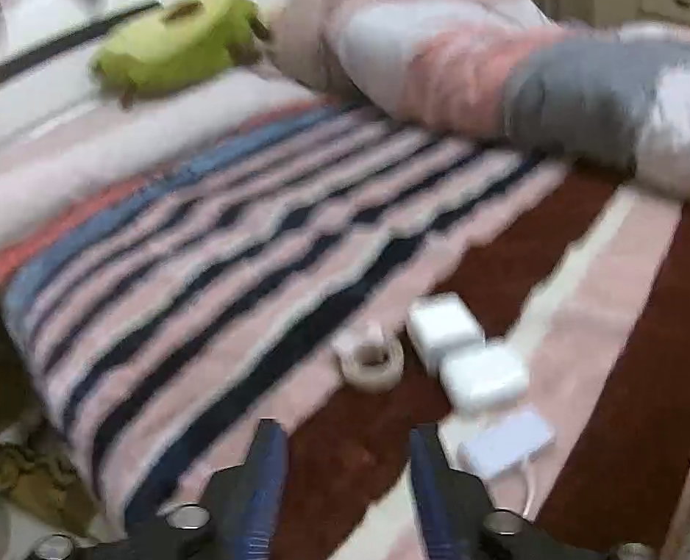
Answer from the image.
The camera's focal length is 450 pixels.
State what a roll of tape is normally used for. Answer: It is used for sticking, sealing or holding things together.
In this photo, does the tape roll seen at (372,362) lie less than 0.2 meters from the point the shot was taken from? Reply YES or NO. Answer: NO
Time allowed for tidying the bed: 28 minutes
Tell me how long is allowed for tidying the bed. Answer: The time allowed is 28 minutes.
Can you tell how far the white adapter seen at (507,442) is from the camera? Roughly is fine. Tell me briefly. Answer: The white adapter seen at (507,442) has a depth from the camera of 0.23 meters.
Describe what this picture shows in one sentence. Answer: A gripper's two dark fingers reach toward a roll of tape and several small white objects on a striped blanket, with a green plush toy and a bundled fluffy blanket behind them.
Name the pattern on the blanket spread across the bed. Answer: Stripes
